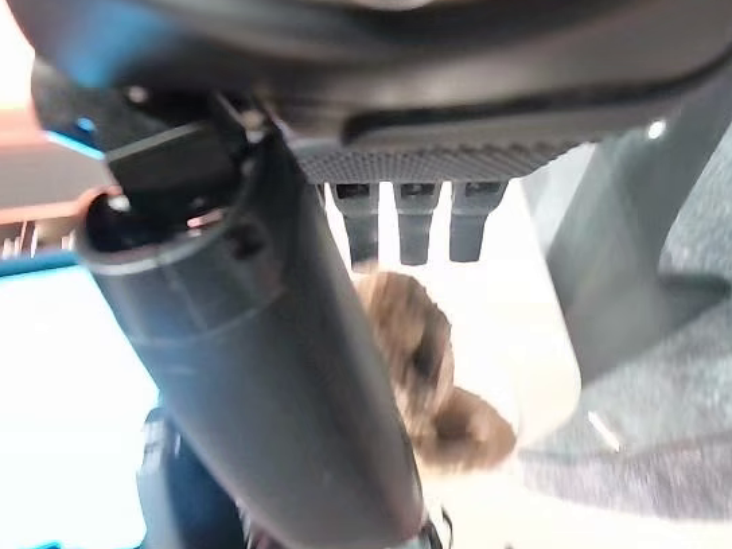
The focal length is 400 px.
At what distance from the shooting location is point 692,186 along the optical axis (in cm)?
20.7

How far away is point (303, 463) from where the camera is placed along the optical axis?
2.70 inches

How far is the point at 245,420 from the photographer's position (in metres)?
0.06

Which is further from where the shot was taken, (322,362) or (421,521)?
(421,521)

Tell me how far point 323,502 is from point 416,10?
7.8 cm

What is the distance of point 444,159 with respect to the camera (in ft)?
0.26

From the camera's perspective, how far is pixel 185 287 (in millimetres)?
49

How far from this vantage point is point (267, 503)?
0.242 ft

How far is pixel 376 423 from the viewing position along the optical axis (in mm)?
75

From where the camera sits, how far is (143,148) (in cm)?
5.0

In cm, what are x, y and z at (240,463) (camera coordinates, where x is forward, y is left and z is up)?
(6.7, 2.1, -3.2)

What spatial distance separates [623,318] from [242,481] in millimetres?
263

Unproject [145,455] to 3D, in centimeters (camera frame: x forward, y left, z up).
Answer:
(16.0, 8.7, -7.2)

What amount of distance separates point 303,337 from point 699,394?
0.26 metres

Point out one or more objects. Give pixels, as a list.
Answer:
- cloth (419,389)

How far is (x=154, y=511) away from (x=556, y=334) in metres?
0.25

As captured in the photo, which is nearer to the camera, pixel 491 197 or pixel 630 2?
pixel 630 2
